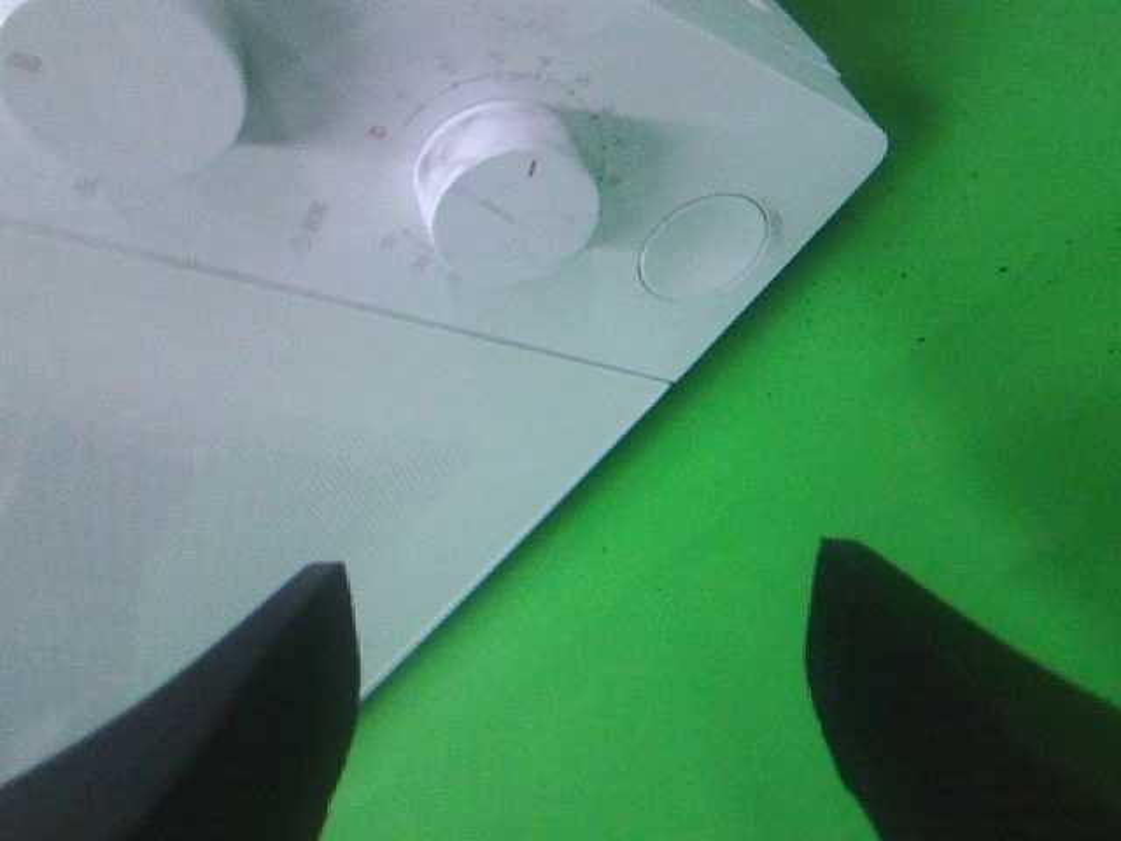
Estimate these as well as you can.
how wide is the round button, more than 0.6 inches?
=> Yes
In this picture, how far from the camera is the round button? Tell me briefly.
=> Close to 9 inches.
